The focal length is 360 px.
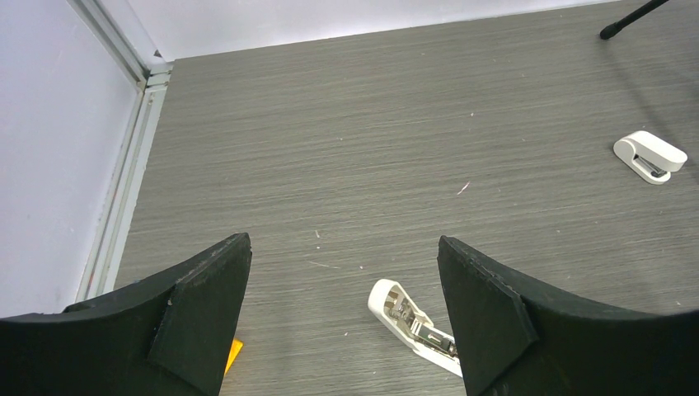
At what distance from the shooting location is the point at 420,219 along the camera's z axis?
1.378 ft

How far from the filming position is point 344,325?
0.367 metres

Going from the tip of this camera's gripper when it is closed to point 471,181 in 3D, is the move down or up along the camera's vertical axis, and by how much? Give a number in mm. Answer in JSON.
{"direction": "up", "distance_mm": 40}

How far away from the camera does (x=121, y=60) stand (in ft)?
1.973

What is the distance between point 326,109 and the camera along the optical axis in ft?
1.716

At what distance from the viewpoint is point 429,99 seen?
0.515 m

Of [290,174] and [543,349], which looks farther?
[290,174]

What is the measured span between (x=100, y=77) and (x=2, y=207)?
263 millimetres

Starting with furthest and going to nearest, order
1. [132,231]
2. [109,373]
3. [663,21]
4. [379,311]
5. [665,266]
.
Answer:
[663,21] > [132,231] > [665,266] > [379,311] > [109,373]

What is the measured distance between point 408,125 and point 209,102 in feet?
1.019

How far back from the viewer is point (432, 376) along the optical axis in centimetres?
33.6

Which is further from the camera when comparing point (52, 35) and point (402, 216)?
point (52, 35)

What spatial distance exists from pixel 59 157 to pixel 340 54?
42.5 cm

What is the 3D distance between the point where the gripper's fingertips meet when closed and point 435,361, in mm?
241

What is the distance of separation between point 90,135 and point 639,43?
83.1 centimetres

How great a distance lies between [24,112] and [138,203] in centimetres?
15.9

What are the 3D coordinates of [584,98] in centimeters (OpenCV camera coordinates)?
(32.5, -14.0, 48.9)

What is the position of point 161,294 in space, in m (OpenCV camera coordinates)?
(-0.044, 0.022, 0.082)

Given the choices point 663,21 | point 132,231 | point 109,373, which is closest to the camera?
point 109,373

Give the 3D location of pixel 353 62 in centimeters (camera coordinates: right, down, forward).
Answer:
(0.6, -22.0, 57.1)

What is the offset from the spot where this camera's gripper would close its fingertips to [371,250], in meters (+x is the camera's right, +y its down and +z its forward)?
(0.028, 0.040, 0.256)

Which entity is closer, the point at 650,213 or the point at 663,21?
the point at 650,213

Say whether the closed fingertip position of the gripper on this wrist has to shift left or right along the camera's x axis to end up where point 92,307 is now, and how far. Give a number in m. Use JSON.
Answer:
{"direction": "left", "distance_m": 0.050}

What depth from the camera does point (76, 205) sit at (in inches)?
18.89

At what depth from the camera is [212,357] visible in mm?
108

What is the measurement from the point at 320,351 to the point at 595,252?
311mm

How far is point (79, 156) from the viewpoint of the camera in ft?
1.624
